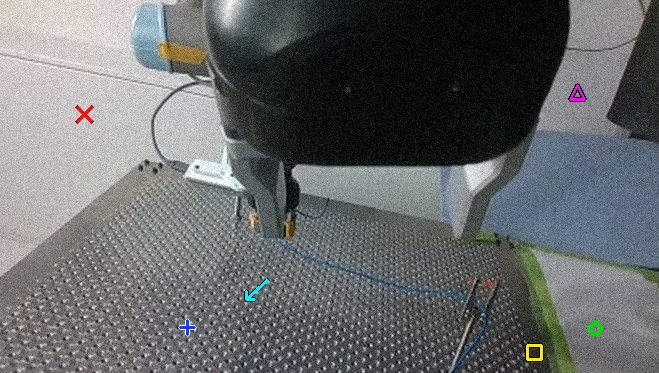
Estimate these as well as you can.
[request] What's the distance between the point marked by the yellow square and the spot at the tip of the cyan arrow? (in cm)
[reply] ~44.0 cm
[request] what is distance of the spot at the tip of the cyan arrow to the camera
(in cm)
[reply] ~72.4 cm
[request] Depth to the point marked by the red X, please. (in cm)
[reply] ~152.5 cm
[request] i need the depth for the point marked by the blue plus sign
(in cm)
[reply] ~65.4 cm
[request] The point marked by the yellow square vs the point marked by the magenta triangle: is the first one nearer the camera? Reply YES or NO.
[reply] YES
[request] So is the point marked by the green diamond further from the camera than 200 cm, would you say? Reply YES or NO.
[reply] NO
